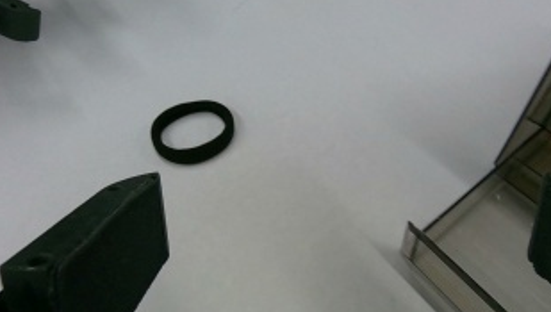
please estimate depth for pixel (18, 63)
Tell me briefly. The range from the camera to pixel (18, 63) is 11.6 inches.
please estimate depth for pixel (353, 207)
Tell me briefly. The range from the camera to pixel (353, 207) is 7.4 inches.
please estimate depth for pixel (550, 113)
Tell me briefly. The range from the camera to pixel (550, 113) is 5.8 inches.
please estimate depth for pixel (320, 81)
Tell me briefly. The range from the camera to pixel (320, 81) is 9.7 inches.
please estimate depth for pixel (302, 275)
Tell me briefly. The range from the camera to pixel (302, 275) is 6.7 inches.
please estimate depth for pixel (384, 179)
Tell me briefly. The range from the camera to pixel (384, 179) is 7.7 inches.
